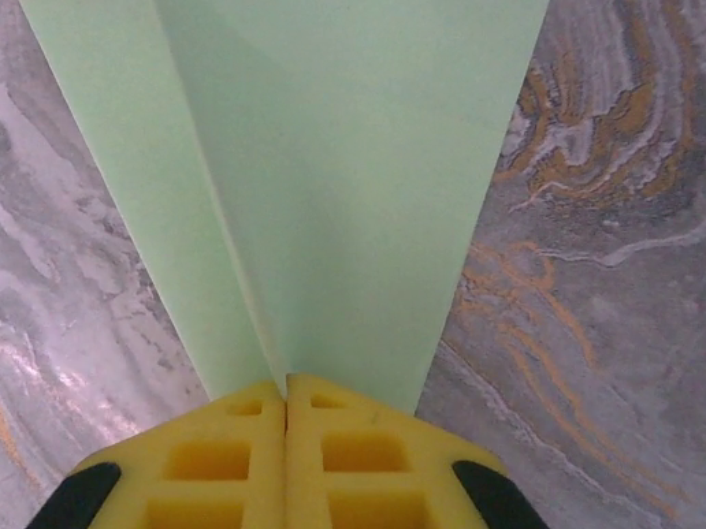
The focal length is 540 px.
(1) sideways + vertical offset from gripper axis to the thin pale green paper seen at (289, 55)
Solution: 0.001 metres right, 0.054 metres up
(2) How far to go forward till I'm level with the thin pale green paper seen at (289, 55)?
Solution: 0.034 metres
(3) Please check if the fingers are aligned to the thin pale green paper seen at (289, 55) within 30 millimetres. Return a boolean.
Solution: false
